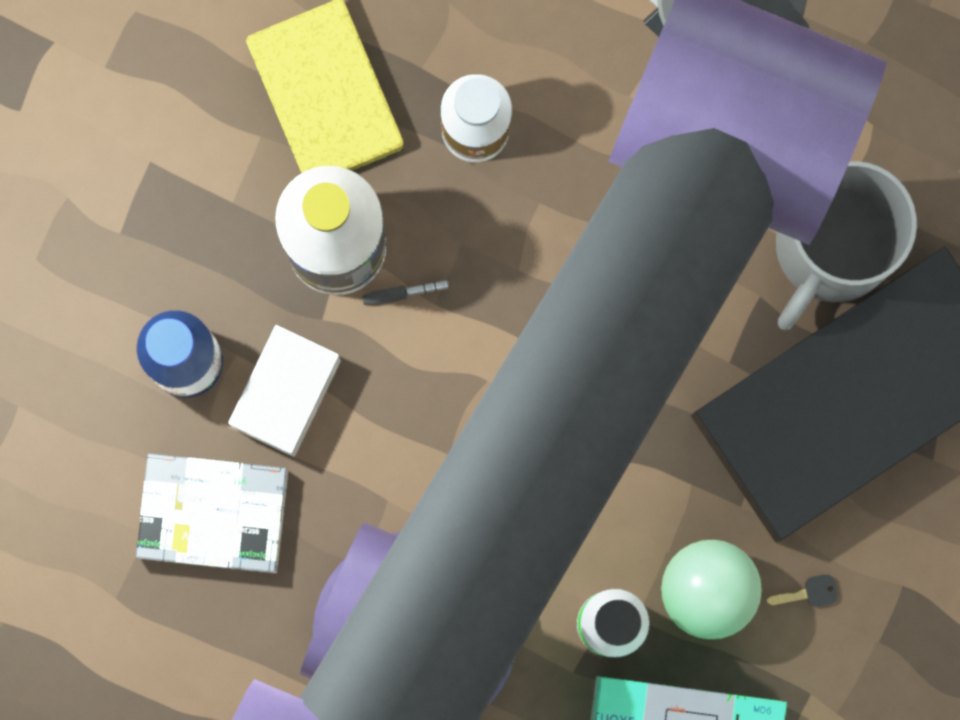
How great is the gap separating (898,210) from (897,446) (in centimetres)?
15.8

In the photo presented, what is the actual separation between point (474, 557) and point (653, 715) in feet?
1.940

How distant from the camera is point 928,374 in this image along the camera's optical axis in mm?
2214

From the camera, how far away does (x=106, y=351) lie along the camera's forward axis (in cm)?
225.2

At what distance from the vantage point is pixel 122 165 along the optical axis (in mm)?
2263

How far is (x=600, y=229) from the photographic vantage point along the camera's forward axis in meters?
1.668

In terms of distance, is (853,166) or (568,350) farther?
(853,166)

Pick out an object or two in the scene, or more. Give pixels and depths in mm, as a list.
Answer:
- sponge [325, 90]: 2241 mm
- block [285, 391]: 2201 mm

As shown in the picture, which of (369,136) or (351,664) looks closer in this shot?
(351,664)

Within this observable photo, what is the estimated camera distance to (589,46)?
227.3 centimetres

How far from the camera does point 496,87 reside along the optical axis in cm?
217.7

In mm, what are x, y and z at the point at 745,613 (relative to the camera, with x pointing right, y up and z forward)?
(177, -169, 2187)

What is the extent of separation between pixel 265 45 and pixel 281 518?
32.3cm

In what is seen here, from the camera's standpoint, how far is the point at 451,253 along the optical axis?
2.260 meters

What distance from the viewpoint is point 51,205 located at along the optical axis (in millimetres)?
2260

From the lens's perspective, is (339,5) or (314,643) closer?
(314,643)

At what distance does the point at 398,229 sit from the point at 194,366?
20.1 centimetres

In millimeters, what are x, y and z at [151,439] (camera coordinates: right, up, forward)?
(-224, -54, 2247)
